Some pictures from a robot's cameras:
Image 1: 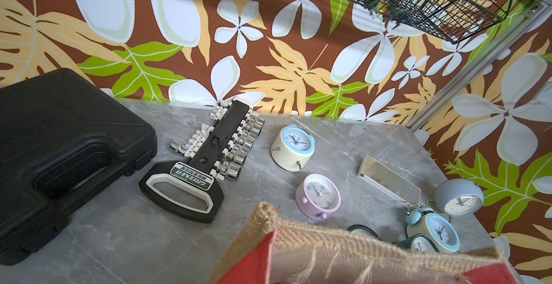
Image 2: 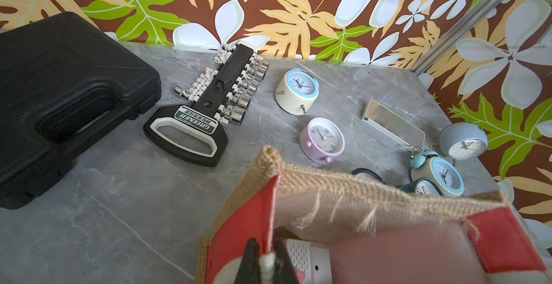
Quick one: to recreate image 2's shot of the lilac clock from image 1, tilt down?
yes
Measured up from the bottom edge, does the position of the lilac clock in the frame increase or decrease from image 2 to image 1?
decrease
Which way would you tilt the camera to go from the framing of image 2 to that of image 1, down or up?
up
